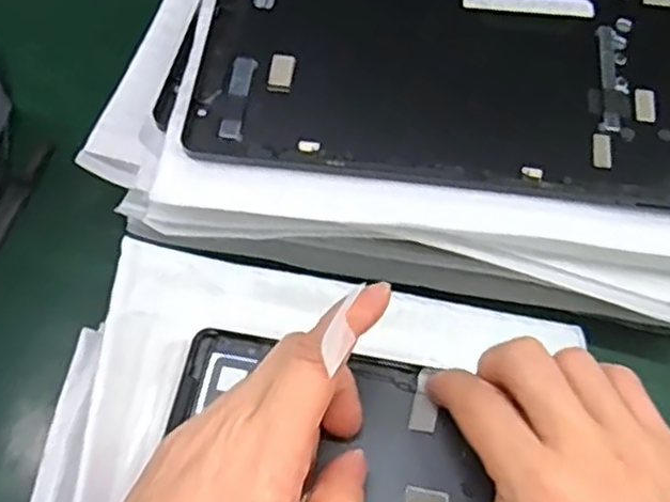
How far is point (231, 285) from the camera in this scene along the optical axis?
318 millimetres

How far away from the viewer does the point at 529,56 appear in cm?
33.1

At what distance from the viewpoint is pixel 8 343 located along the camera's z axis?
358mm

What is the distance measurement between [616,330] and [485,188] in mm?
101

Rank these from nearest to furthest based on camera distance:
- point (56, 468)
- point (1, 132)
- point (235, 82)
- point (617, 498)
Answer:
point (617, 498), point (56, 468), point (235, 82), point (1, 132)

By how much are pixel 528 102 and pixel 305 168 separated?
0.102m

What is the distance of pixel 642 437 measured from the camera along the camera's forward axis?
0.241 metres

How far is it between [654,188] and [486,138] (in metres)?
0.072

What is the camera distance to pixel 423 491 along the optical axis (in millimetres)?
281

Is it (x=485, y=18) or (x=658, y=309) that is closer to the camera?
(x=658, y=309)

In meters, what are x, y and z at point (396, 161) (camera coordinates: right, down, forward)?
(0.026, -0.037, 0.308)

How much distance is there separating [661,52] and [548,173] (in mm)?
89

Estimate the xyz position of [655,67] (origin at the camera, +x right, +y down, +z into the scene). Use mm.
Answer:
(145, -83, 329)

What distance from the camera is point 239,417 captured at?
0.239 meters

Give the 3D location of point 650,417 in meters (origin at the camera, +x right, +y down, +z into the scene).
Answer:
(0.109, 0.057, 0.252)

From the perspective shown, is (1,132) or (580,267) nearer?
(580,267)

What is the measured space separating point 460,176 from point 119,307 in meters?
0.147

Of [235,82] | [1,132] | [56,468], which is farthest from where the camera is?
[1,132]

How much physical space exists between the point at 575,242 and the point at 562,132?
5.1cm

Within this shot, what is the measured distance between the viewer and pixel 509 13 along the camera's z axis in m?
0.343

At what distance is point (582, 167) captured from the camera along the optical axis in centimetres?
30.6

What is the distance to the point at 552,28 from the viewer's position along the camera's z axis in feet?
1.110

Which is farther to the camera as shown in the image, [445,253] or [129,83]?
[129,83]
